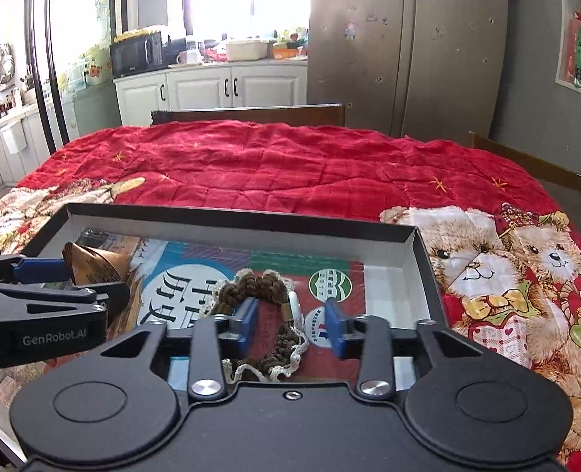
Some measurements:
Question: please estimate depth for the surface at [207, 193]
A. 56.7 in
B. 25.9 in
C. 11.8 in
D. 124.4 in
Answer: C.

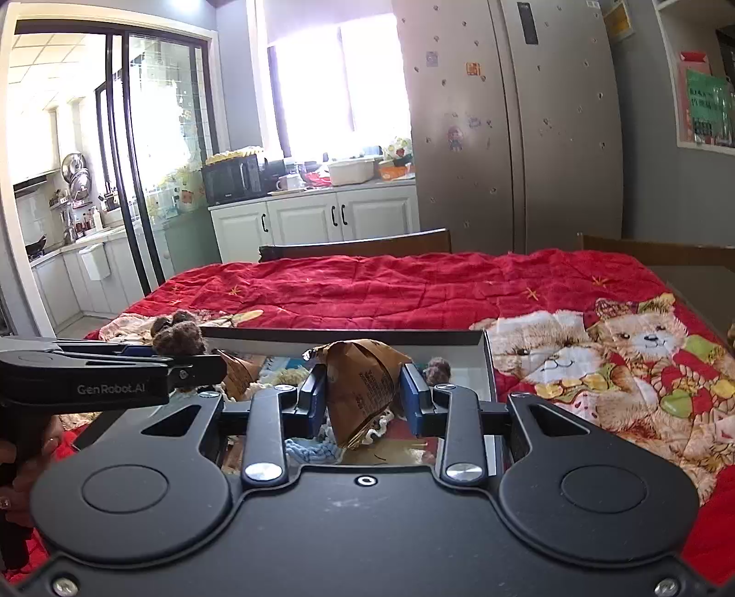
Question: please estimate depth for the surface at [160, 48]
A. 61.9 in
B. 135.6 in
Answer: A.

